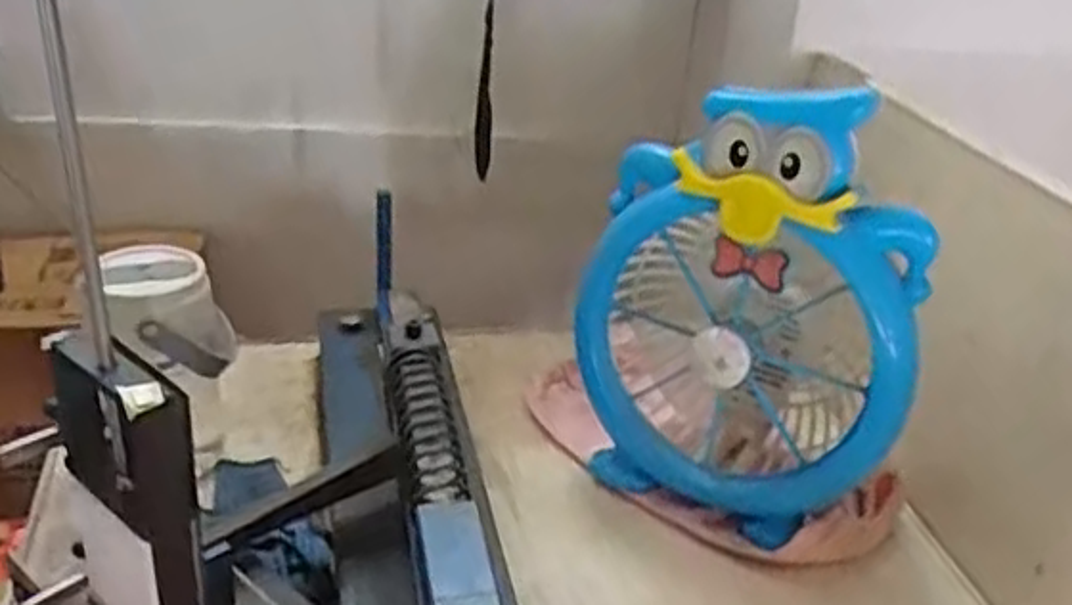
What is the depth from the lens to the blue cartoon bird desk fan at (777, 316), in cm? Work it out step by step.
Opposite edges: (760, 89), (760, 549)
Actual span across the line of sight ≈ 31.7 cm
Apparent span = 549 − 89 = 460 px
Focal length ≈ 1060 px
Depth = focal length × actual span / apparent span = 1060 × 31.7 / 460 = 73.0 cm
